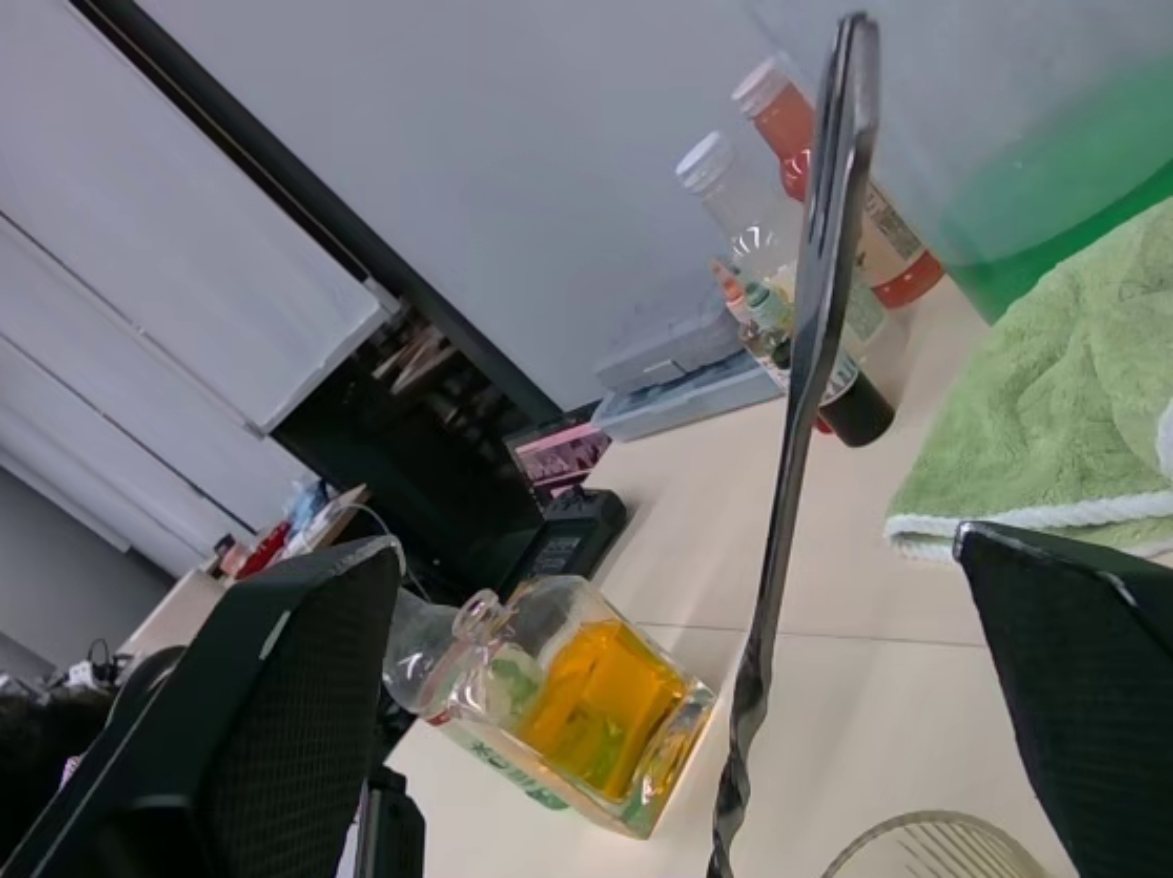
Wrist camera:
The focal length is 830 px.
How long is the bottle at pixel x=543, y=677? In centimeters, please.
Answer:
Roughly 14.8cm
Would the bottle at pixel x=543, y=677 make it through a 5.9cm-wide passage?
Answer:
No
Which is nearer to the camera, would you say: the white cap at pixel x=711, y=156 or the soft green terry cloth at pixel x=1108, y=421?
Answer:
The soft green terry cloth
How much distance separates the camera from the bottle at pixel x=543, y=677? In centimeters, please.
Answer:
Roughly 41.2cm
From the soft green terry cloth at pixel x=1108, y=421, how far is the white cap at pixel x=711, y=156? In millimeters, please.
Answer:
Roughly 304mm
